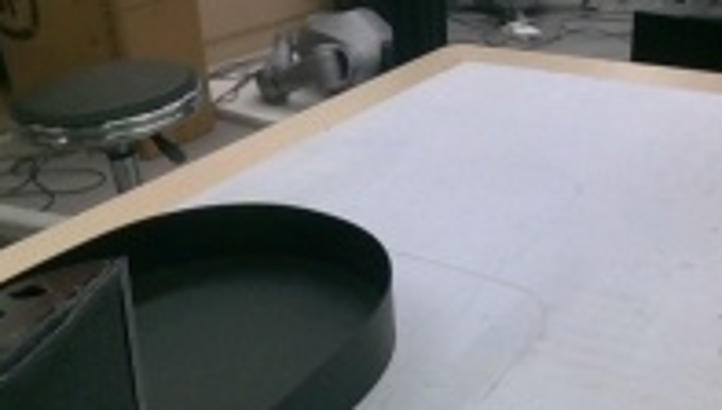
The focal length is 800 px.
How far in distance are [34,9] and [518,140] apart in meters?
2.115

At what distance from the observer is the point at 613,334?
32.3 centimetres

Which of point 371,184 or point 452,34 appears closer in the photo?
point 371,184

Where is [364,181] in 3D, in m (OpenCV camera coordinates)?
(0.004, -0.014, 0.491)

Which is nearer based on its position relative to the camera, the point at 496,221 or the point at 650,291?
the point at 650,291

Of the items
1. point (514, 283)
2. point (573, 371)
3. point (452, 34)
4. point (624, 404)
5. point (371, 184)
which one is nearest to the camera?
point (624, 404)

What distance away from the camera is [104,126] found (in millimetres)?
1300

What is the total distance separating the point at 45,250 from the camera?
480 mm

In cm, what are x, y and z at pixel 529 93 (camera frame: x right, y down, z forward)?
(13.3, -8.7, 61.8)

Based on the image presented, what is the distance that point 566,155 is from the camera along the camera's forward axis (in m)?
0.502

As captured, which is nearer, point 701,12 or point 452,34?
point 701,12

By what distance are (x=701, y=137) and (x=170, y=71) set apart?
1.112m

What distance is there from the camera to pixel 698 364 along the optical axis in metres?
0.301

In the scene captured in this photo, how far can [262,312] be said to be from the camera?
0.361 metres

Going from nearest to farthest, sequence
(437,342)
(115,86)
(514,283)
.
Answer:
(437,342) < (514,283) < (115,86)

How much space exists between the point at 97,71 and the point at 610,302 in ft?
4.348

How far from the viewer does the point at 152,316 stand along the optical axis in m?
0.368

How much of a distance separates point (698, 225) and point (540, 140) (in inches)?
5.74

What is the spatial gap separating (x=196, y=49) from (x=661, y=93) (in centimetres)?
197.4

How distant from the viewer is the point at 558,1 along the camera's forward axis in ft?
12.636

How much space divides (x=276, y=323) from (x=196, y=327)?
3.6 cm

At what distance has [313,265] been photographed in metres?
0.387

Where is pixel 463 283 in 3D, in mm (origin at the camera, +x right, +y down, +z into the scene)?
(49, 37, 372)
